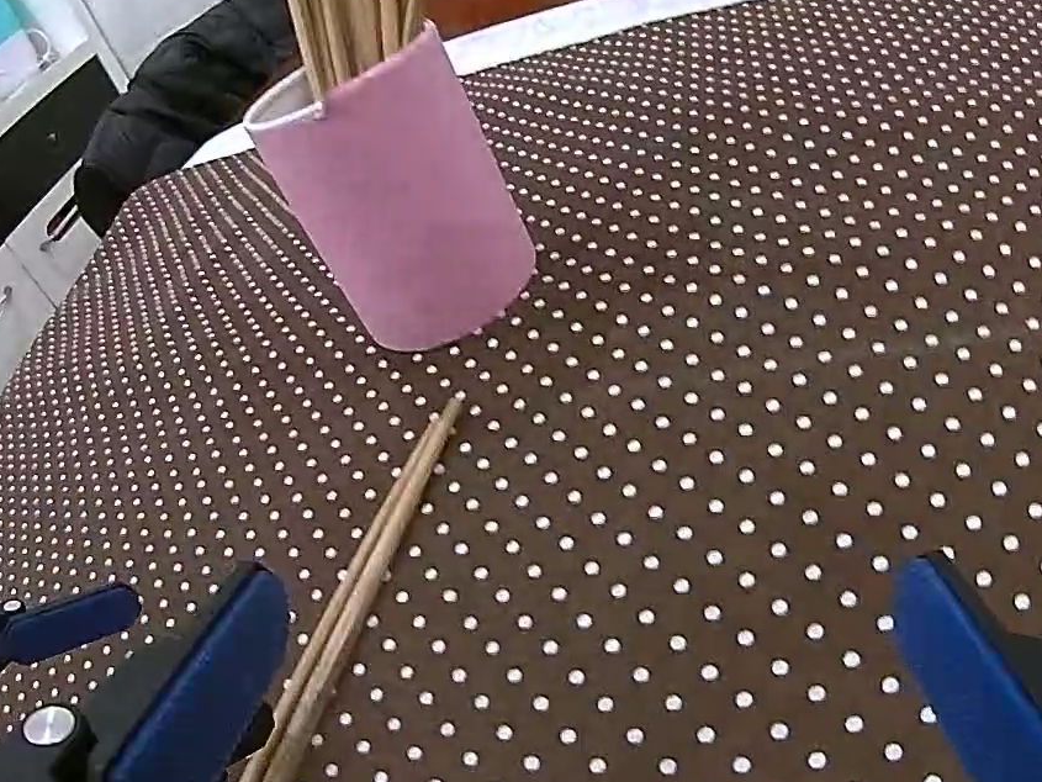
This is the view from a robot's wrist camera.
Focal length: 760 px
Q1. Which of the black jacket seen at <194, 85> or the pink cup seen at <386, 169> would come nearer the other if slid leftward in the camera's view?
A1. The pink cup

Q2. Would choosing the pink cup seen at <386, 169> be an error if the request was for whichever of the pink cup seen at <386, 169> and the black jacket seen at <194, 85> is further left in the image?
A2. Yes

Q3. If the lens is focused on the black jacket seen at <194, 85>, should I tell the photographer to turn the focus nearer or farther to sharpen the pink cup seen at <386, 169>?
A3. Nearer

